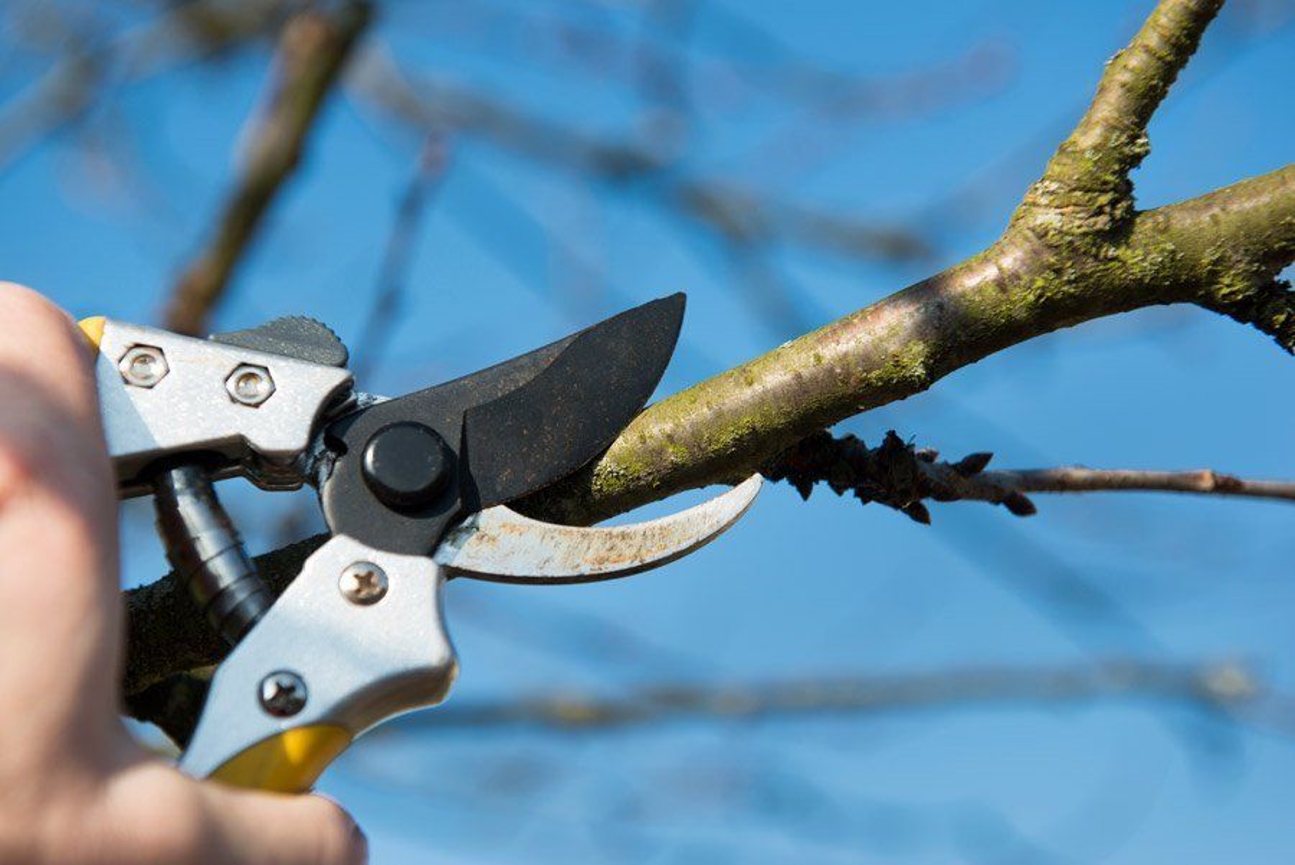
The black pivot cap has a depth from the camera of 0.399 m.
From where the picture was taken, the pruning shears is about 0.399 m away.
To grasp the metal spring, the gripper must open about 0.014 m.
